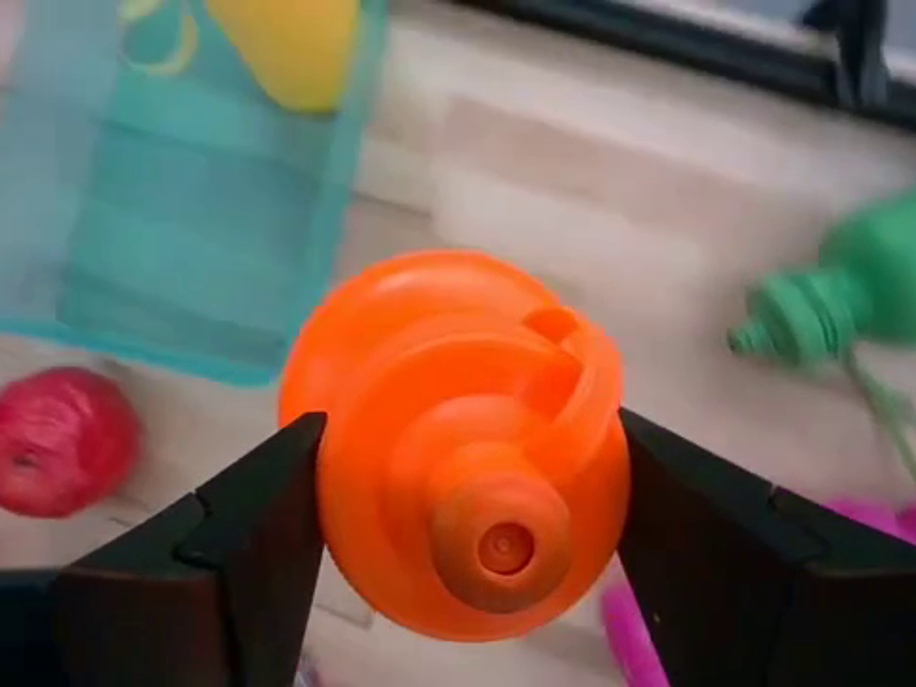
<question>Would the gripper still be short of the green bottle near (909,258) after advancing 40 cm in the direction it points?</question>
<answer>no</answer>
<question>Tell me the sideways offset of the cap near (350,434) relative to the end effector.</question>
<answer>2.0 cm to the left</answer>
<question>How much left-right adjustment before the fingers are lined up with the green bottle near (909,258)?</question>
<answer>20.7 cm to the right</answer>
